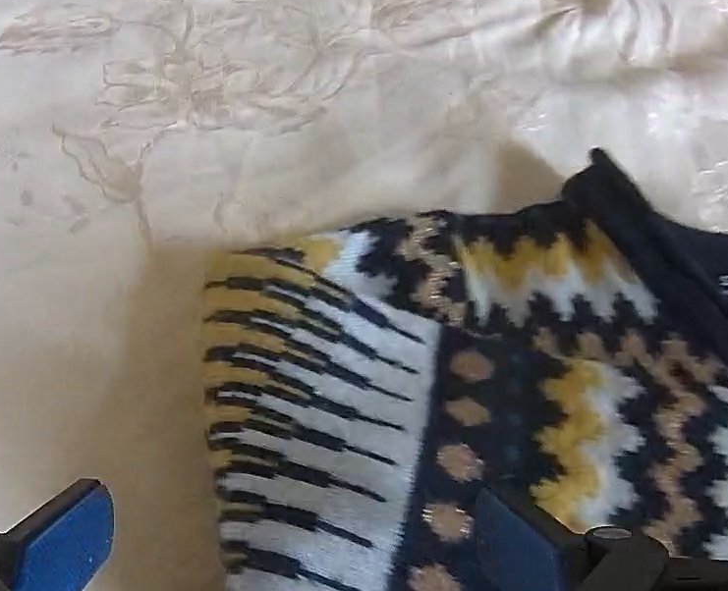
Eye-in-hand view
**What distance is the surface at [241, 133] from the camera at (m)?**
0.283 m

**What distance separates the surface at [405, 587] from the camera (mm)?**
171 mm

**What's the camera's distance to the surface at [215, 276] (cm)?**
22.8 cm

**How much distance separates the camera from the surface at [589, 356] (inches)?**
9.2 in

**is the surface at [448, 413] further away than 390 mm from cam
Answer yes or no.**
No

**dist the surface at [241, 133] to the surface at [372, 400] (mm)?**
134 mm

